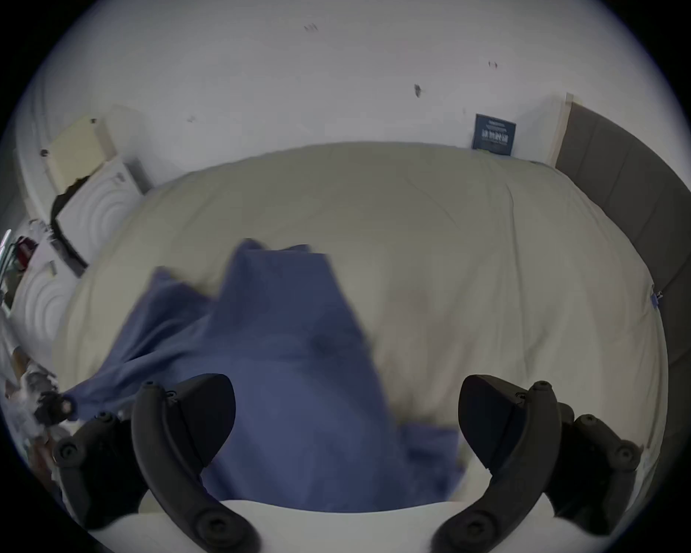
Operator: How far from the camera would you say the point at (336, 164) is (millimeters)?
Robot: The point at (336, 164) sits about 444 mm away.
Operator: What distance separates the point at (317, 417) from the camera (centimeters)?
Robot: I'd estimate 15.4 cm.
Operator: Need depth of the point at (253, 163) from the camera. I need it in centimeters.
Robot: Depth: 56.8 cm.
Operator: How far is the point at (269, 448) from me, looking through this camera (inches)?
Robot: The depth is 5.6 in.
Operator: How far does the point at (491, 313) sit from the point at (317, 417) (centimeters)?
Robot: It comes to 20.1 cm.
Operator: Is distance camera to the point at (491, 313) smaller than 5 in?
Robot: No.
